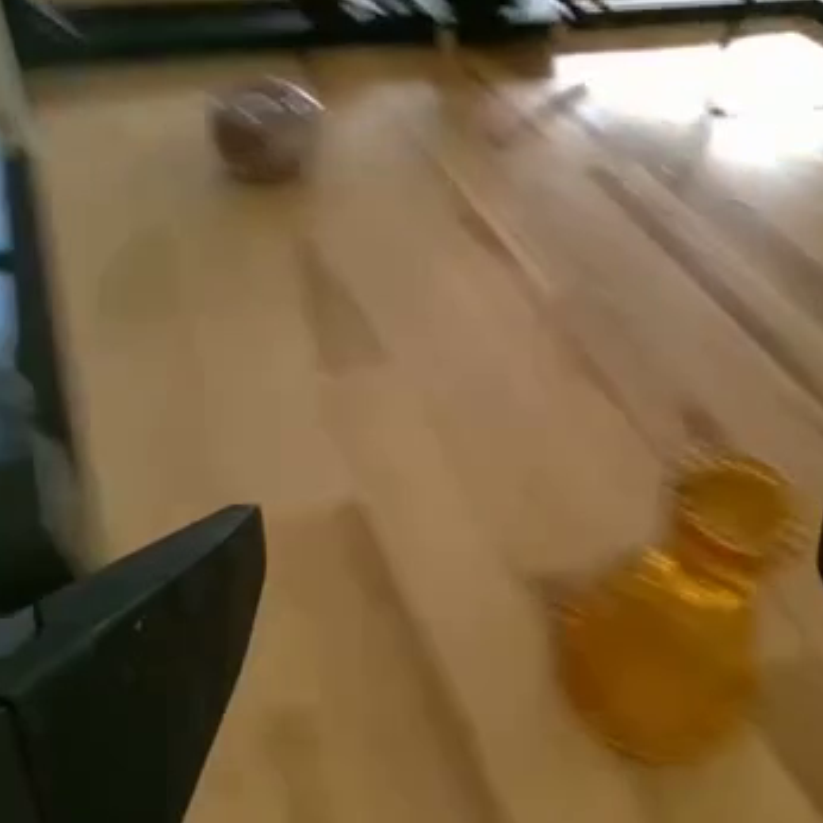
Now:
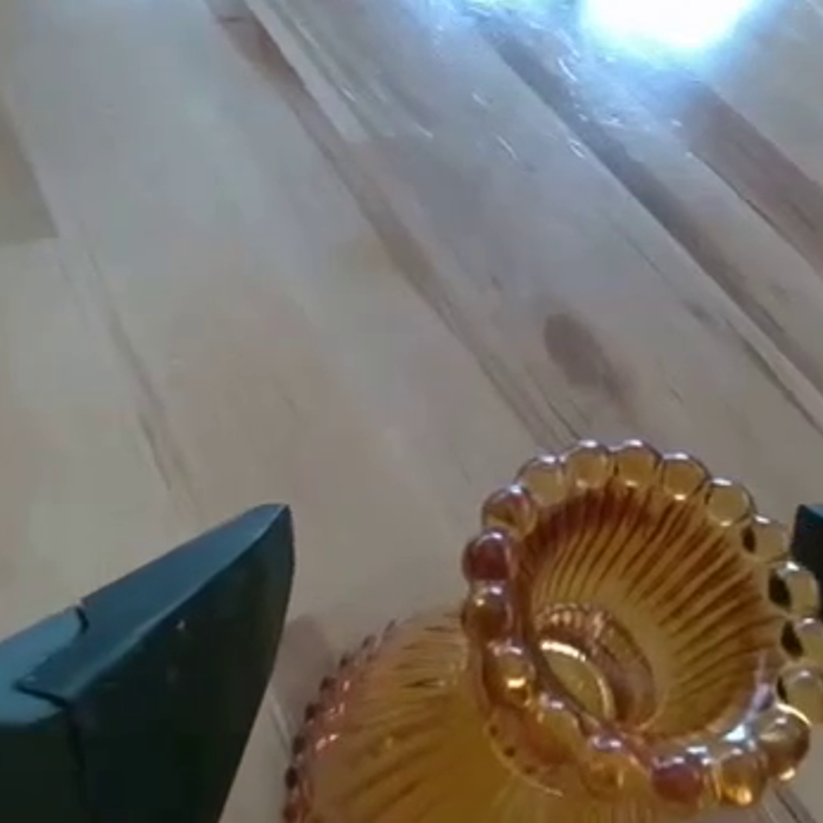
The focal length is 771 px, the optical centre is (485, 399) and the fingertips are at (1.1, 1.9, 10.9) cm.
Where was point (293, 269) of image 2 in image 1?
[522, 378]
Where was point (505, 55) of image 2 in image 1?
[647, 231]
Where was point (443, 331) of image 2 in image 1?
[613, 413]
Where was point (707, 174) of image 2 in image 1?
[792, 309]
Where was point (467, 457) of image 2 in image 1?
[630, 484]
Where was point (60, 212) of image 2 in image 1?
[389, 347]
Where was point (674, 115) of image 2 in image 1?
[769, 267]
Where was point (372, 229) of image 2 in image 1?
[567, 352]
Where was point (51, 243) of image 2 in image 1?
[388, 365]
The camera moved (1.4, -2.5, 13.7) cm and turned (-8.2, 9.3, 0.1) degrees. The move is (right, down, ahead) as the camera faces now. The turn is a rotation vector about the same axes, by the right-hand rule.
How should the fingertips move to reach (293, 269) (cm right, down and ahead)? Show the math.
In image 1: (522, 378)
Lens distortion: small
Without the rotation = (522, 378) rotated by (8.2, -9.3, -0.1) degrees = (396, 266)
Shift in x = 396 - 293 = 103 px
Pixels from centre = 396 - 485 = -89 px
Depth = (focal length · move right - pixels from centre · move ahead) / shift = (771 · 1.4 - (-89) · 13.7) / 103 = (1079.4 - (-1219.3)) / 103 = 2298.7 / 103 = 22.3 cm
Right of the camera = (x - centre x) · depth / focal length = (293 - 485) · 22.3 / 771 = -5.6 cm
Down from the camera = (y - centre y) · depth / focal length = (269 - 399) · 22.3 / 771 = -3.8 cm
From the fingertips = (right, down, depth) - fingertips = (-5.6, -3.8, 22.3) - (1.1, 1.9, 10.9) = (-6.7, -5.7, 11.4) cm
Between the fingers? no
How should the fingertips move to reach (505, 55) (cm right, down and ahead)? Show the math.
In image 1: (647, 231)
Lens distortion: small
Without the rotation = (647, 231) rotated by (8.2, -9.3, -0.1) degrees = (523, 115)
Shift in y = 115 - 55 = 60 px
Pixels from centre = 115 - 399 = -284 px
Depth = (focal length · move down - pixels from centre · move ahead) / shift = (771 · (-2.5) - (-284) · 13.7) / 60 = (-1927.5 - (-3890.8)) / 60 = 1963.3 / 60 = 32.7 cm
Right of the camera = (x - centre x) · depth / focal length = (505 - 485) · 32.7 / 771 = 0.8 cm
Down from the camera = (y - centre y) · depth / focal length = (55 - 399) · 32.7 / 771 = -14.6 cm
From the fingertips = (right, down, depth) - fingertips = (0.8, -14.6, 32.7) - (1.1, 1.9, 10.9) = (-0.3, -16.5, 21.8) cm
Between the fingers? no
